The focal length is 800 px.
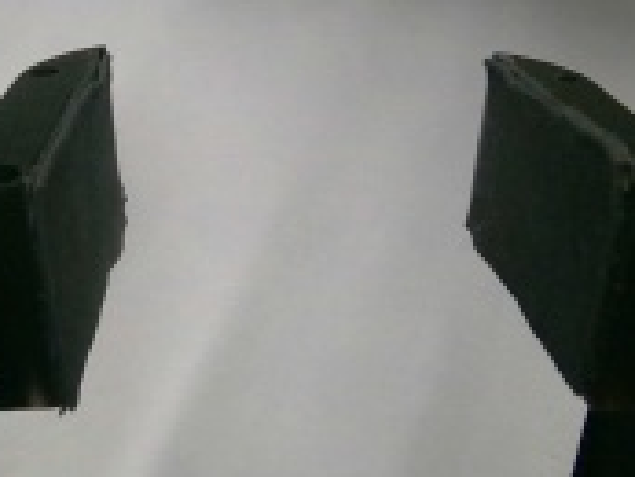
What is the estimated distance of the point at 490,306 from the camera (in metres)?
0.215

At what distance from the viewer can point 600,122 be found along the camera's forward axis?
9.5 centimetres

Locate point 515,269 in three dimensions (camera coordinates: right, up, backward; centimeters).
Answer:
(2.6, -0.4, -10.9)

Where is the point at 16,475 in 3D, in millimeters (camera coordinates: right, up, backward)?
(-63, -50, -165)

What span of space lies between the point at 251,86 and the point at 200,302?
6.7cm

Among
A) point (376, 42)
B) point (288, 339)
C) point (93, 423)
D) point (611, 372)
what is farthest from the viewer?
point (376, 42)

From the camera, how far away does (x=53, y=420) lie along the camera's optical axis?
17.2 centimetres

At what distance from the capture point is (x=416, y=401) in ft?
0.649

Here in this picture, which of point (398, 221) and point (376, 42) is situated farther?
point (376, 42)

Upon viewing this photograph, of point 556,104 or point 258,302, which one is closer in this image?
point 556,104

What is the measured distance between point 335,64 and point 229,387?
0.338 feet

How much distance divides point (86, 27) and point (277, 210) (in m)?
0.076

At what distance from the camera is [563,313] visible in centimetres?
9.7

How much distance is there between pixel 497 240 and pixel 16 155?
66mm

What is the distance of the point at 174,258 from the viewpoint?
19.5 centimetres

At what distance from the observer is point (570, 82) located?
10.7 centimetres

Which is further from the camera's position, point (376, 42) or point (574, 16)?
point (574, 16)

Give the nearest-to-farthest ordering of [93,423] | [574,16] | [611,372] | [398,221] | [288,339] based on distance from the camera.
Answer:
[611,372] → [93,423] → [288,339] → [398,221] → [574,16]

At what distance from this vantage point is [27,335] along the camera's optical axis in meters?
0.081

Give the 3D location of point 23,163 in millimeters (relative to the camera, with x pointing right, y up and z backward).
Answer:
(-30, 8, -80)

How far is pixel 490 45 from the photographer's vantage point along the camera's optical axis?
0.257m

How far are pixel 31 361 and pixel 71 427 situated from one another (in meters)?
0.097

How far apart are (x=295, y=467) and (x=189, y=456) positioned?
0.024 metres
